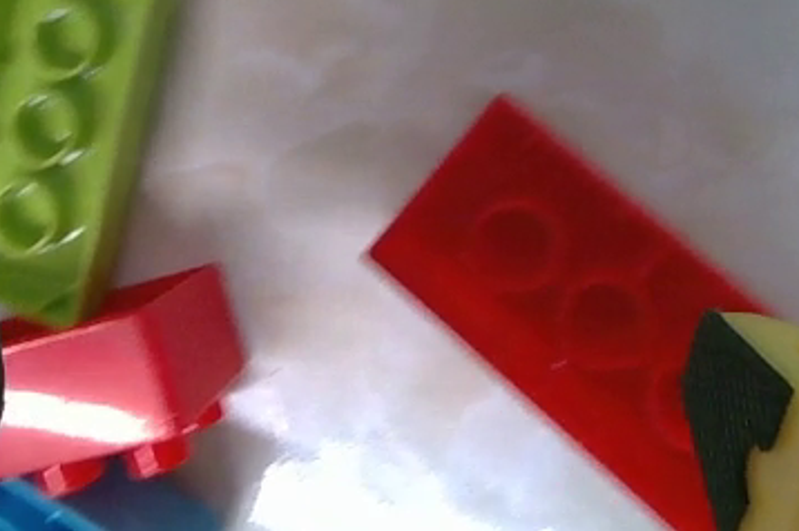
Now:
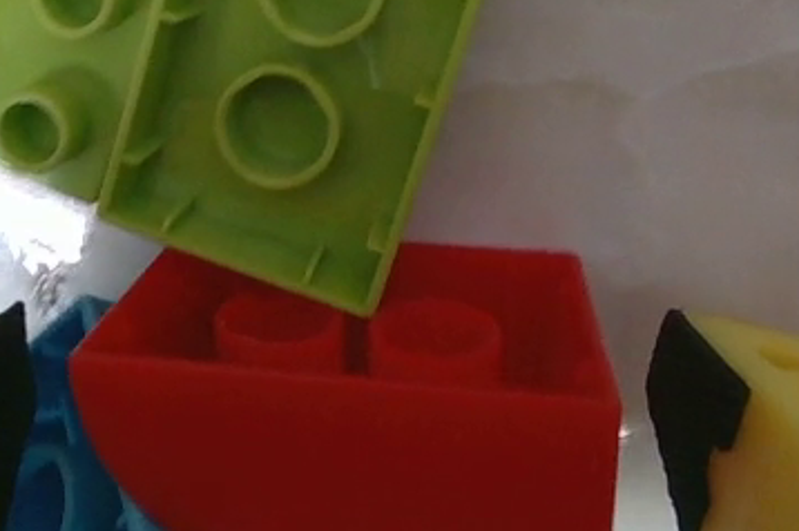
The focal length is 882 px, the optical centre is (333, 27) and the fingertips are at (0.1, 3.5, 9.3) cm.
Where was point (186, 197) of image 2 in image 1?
out of view
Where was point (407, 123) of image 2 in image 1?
[93, 207]
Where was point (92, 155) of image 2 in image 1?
out of view
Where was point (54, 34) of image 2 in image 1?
out of view
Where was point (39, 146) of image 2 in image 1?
out of view
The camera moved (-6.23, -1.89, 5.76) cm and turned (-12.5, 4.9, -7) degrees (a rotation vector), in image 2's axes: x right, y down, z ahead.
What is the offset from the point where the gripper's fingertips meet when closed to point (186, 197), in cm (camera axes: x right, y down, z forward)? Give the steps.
Match in image 1: out of view, so can't triangulate
Estimated depth: about 9.8 cm
Right of the camera = (x - centre x) * depth / focal length = (186 - 333) * 9.8 / 882 = -1.6 cm
Down from the camera = (y - centre y) * depth / focal length = (197 - 27) * 9.8 / 882 = 1.9 cm
Offset = (right, down, depth) - fingertips = (-1.6, 1.9, 9.8) - (0.1, 3.5, 9.3) = (-1.7, -1.6, 0.5) cm
Between the fingers? maybe
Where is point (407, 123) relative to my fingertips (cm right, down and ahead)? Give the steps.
Match in image 1: (93, 207)
Lens distortion: small
Without the rotation = (93, 207) rotated by (12.5, -4.9, 7) degrees = (6, -21)
Disparity in x = 6 - 407 = -401 px
Pixels from centre = 6 - 333 = -327 px
Depth = (focal length * move right - pixels from centre * move ahead) / disparity = (882 * (-6.23) - (-327) * 5.76) / (-401) = (-5494.86 - (-1883.52)) / (-401) = -3611.34 / (-401) = 9.0 cm
Right of the camera = (x - centre x) * depth / focal length = (407 - 333) * 9.0 / 882 = 0.8 cm
Down from the camera = (y - centre y) * depth / focal length = (123 - 27) * 9.0 / 882 = 1.0 cm
Offset = (right, down, depth) - fingertips = (0.8, 1.0, 9.0) - (0.1, 3.5, 9.3) = (0.7, -2.5, -0.3) cm
Between the fingers? no
